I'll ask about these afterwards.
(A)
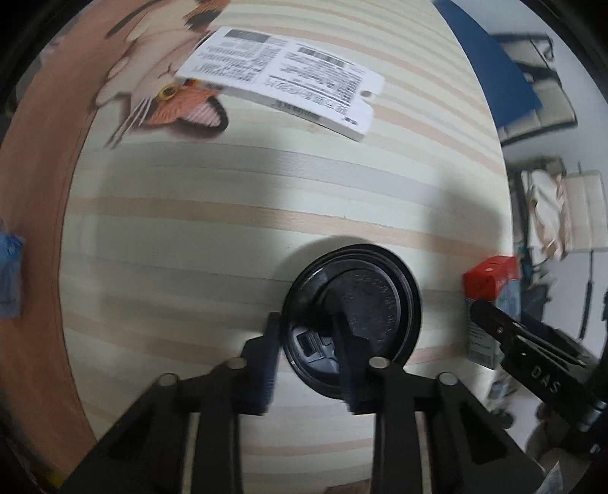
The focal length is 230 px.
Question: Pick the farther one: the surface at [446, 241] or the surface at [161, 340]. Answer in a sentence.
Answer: Comparing how far the surface at [446, 241] and the surface at [161, 340] are from the camera, the farther is the surface at [446, 241].

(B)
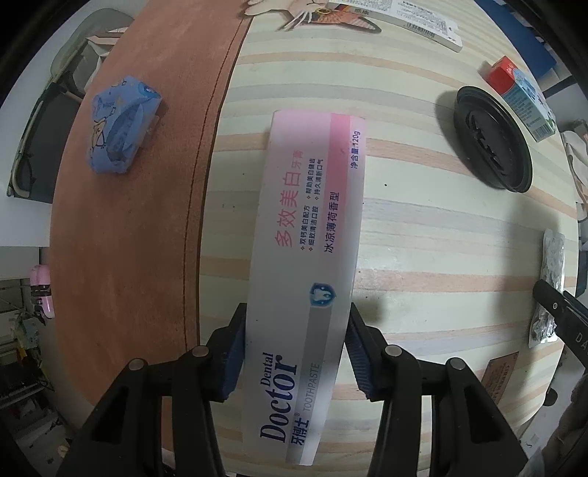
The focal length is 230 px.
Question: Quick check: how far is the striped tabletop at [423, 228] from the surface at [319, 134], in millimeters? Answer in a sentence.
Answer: The 3D distance between the striped tabletop at [423, 228] and the surface at [319, 134] comes to 83 millimeters.

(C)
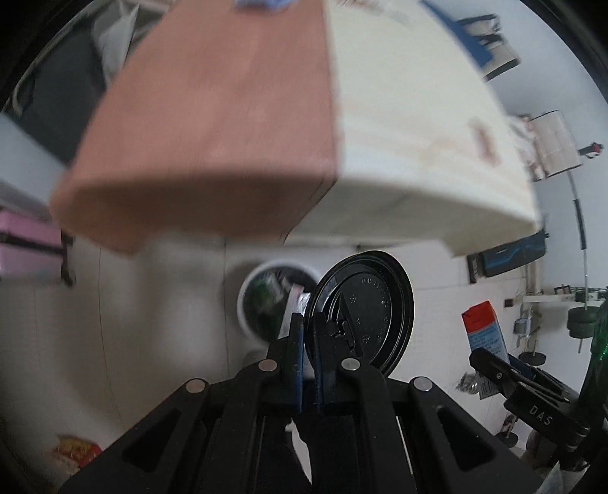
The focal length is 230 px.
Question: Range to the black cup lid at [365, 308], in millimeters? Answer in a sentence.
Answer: The distance between the lens and the black cup lid at [365, 308] is 155 millimeters.

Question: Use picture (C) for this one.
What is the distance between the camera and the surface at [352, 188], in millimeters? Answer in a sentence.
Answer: Along the camera's viewing axis, the surface at [352, 188] is 215 millimeters out.

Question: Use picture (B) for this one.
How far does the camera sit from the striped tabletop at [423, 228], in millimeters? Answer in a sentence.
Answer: The camera sees the striped tabletop at [423, 228] at a depth of 123 millimeters.

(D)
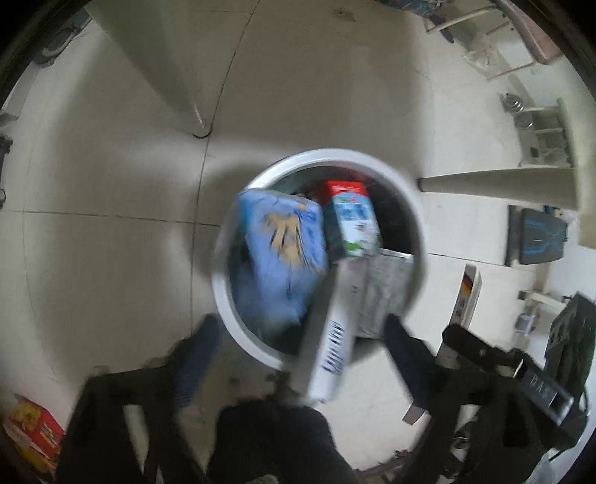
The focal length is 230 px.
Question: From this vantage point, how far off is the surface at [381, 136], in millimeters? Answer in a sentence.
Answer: The surface at [381, 136] appears at a camera distance of 431 millimeters.

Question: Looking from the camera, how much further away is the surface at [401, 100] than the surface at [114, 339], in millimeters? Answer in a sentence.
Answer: The front-to-back separation from the surface at [114, 339] back to the surface at [401, 100] is 75 millimeters.

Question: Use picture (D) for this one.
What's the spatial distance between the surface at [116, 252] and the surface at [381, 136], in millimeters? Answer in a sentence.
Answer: A straight line from the surface at [116, 252] to the surface at [381, 136] would be 602 millimeters long.

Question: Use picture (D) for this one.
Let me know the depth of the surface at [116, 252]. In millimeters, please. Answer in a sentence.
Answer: The z-distance from the camera to the surface at [116, 252] is 341 millimeters.

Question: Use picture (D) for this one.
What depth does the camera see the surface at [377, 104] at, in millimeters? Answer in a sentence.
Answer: The distance from the camera to the surface at [377, 104] is 418 millimeters.

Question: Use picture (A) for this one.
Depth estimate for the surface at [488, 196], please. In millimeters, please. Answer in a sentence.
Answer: The z-distance from the camera to the surface at [488, 196] is 202 millimeters.

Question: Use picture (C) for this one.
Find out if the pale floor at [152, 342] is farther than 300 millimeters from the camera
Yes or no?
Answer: yes

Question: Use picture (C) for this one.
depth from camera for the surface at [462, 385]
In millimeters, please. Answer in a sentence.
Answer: Looking through the camera, the surface at [462, 385] is about 1036 millimeters away.

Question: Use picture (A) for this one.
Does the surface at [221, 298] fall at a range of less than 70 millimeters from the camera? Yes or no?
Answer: no

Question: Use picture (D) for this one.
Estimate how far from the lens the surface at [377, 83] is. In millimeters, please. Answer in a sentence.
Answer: As far as I can tell, the surface at [377, 83] is 409 millimeters from the camera.

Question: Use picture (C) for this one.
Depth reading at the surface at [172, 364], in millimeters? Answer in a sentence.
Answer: Relative to the camera, the surface at [172, 364] sits at a depth of 751 millimeters.

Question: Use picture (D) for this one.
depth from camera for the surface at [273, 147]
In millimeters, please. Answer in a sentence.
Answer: The estimated depth of the surface at [273, 147] from the camera is 385 millimeters.

